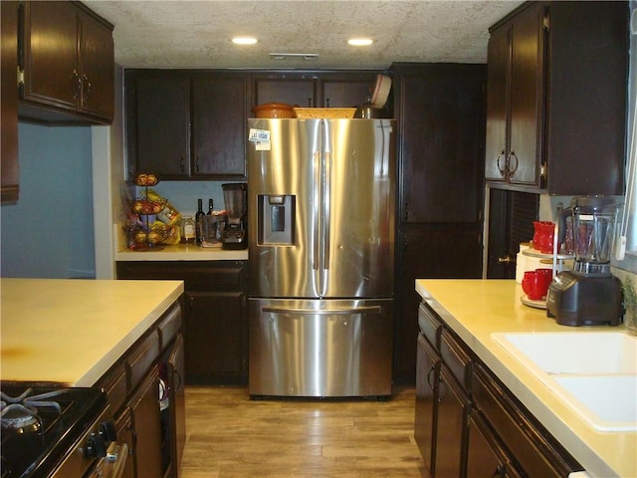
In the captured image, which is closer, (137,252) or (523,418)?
(523,418)

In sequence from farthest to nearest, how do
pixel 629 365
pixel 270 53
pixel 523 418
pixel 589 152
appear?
1. pixel 270 53
2. pixel 589 152
3. pixel 629 365
4. pixel 523 418

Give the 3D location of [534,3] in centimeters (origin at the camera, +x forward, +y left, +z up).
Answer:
(235, -83, 91)

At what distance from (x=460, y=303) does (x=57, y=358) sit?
4.87 ft

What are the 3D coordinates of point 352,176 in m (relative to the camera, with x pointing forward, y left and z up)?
(3.60, -0.20, 0.37)

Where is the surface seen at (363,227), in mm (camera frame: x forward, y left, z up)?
(3639, -269, 68)

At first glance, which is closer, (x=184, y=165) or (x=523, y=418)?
(x=523, y=418)

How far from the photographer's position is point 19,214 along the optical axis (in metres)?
3.92

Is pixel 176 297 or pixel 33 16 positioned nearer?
pixel 33 16

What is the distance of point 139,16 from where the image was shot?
2.74 metres

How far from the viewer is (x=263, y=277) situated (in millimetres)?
3684

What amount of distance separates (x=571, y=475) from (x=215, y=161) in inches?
129

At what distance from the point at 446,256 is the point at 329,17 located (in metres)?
1.82

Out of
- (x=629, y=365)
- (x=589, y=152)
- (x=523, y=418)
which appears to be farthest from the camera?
(x=589, y=152)

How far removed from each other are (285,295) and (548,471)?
2.45 metres

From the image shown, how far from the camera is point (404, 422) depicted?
348 cm

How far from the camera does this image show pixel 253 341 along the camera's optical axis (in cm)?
374

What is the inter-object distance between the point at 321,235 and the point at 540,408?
230cm

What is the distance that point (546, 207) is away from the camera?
291cm

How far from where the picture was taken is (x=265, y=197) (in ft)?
12.0

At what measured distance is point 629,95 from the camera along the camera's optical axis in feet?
7.26

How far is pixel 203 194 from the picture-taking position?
444 cm

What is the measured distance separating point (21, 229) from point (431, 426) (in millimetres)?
2853
